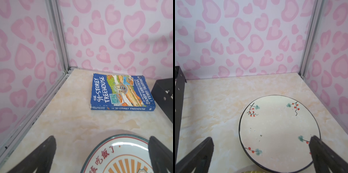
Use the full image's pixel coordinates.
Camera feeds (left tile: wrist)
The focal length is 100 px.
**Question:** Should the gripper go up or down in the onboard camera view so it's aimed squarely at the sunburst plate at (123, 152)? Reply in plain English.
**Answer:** Looks like down.

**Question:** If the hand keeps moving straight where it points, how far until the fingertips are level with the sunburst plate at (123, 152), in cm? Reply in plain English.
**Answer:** Approx. 6.6 centimetres.

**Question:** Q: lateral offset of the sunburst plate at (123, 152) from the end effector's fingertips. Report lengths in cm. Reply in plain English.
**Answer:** 5.1 centimetres right.

